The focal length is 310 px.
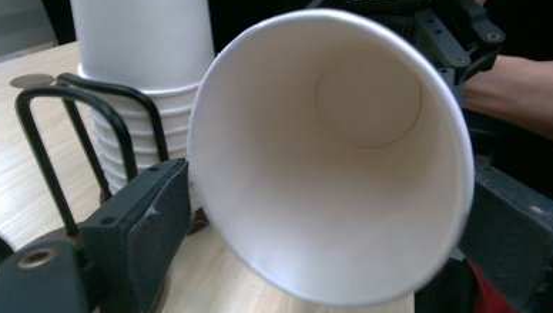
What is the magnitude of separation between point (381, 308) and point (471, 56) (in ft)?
0.584

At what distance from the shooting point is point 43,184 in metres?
0.283

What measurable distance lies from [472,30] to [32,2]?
186.6cm

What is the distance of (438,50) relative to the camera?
15.5cm

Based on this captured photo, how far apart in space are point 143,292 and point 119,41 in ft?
0.485

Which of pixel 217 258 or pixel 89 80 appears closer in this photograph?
pixel 89 80

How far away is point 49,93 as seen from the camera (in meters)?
0.165

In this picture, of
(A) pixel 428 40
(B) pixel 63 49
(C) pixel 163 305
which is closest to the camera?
(A) pixel 428 40

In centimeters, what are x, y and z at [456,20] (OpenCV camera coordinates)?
(10.1, -7.7, 16.9)

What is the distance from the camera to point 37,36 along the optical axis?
4.890 feet

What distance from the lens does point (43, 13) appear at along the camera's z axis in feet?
4.874

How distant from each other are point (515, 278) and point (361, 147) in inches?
3.42

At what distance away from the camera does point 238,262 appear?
24.1 cm

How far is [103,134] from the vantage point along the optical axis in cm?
20.9

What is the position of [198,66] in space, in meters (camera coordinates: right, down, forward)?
(-0.049, -0.058, 0.197)

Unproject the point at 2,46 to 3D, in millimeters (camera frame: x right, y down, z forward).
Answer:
(-1209, -487, 1381)

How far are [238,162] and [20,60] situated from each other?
555 millimetres

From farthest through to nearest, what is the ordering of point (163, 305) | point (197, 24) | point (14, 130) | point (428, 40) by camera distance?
1. point (14, 130)
2. point (163, 305)
3. point (197, 24)
4. point (428, 40)

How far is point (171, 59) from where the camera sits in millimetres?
181

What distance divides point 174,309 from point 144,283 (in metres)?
0.161

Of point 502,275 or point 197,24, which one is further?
point 197,24

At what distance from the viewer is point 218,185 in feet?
0.306
